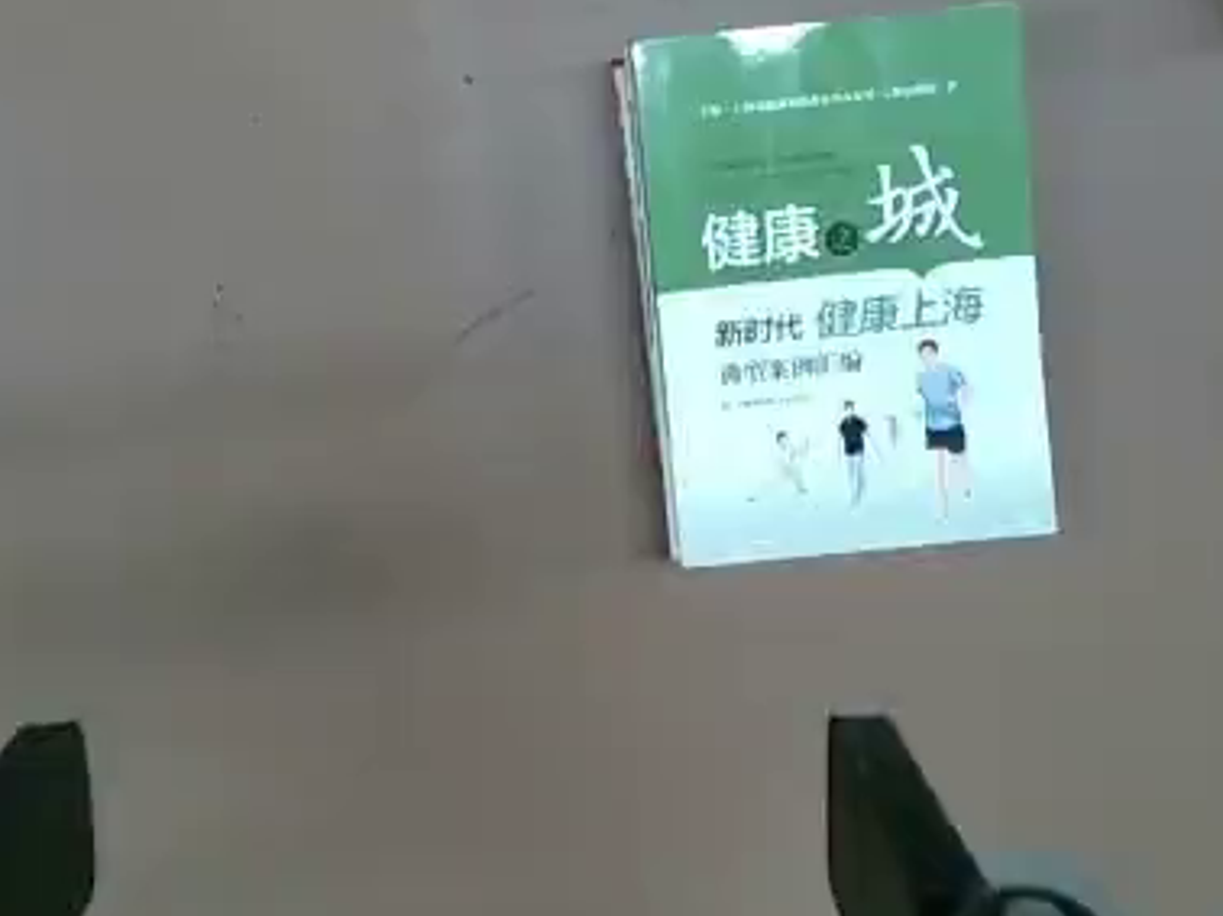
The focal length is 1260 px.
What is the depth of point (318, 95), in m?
0.596
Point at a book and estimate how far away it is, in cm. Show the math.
Position in the image: (826, 169)
Endpoints: (815, 23), (864, 552)
Apparent size = sqrt((864 - 815)**2 + (552 - 23)**2) = 531 px
Real size ~ 23.9 cm
Depth = focal length * real size / apparent size = 1260 * 23.9 / 531 = 56.7 cm
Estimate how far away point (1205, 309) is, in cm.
60.6
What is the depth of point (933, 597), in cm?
61.5
